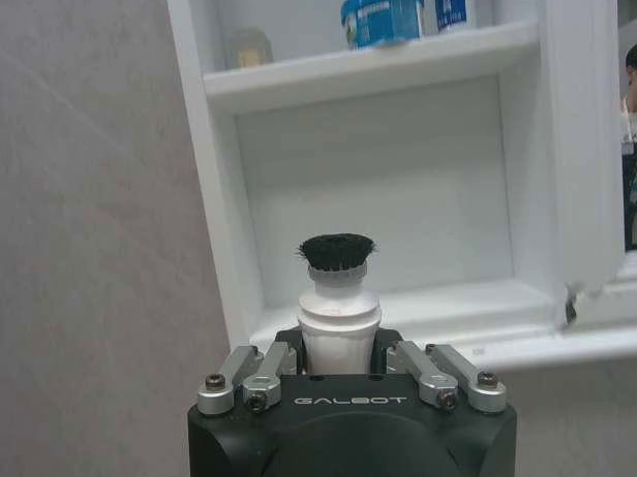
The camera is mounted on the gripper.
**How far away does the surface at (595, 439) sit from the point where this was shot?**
about 47.1 cm

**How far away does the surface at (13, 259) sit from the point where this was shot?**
about 45.8 cm

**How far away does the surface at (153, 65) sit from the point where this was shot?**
about 42.7 cm

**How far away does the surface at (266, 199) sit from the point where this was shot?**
about 42.3 cm

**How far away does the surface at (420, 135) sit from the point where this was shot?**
about 41.3 cm

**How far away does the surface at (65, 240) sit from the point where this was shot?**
about 45.3 cm

